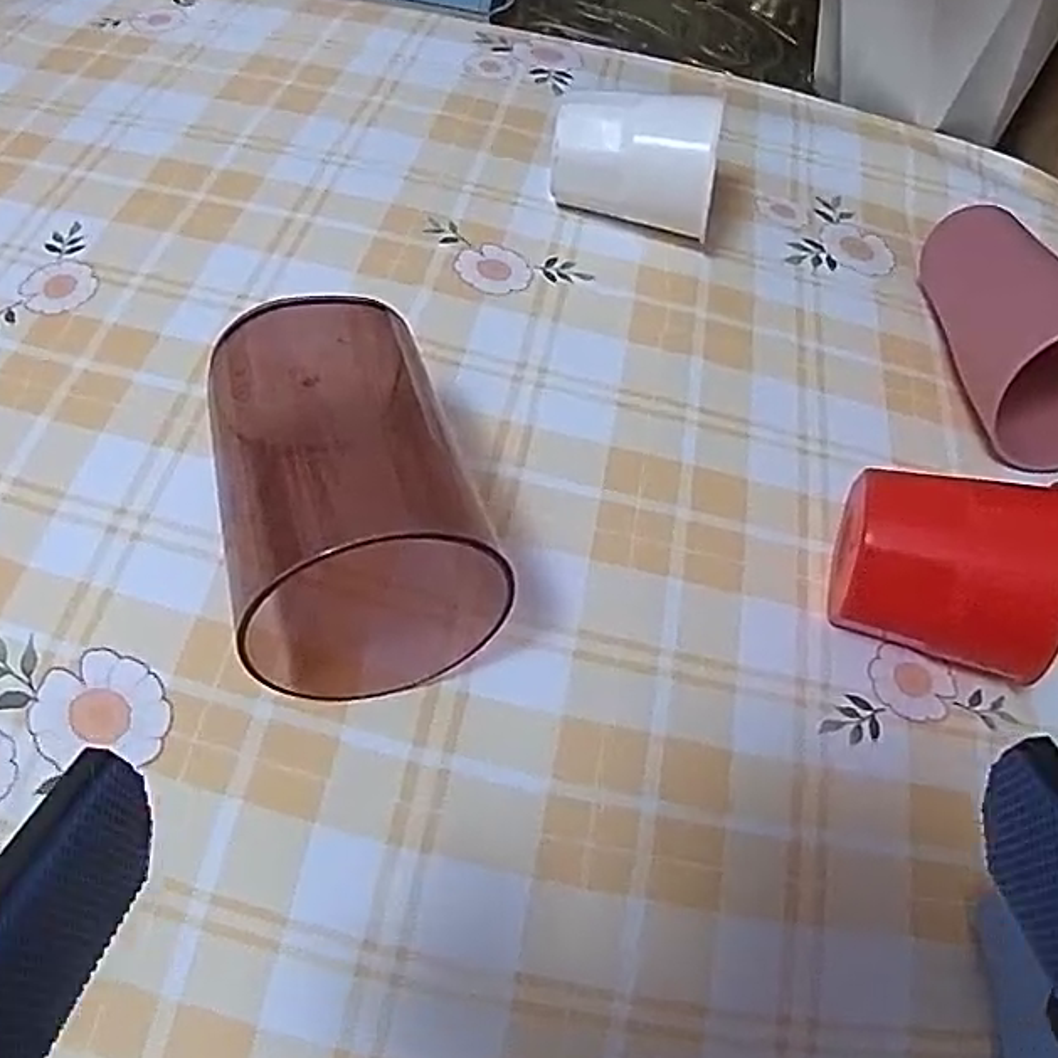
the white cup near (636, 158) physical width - 2.6 in
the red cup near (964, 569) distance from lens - 11.2 in
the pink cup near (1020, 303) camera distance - 14.6 in
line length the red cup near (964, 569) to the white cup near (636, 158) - 8.4 in
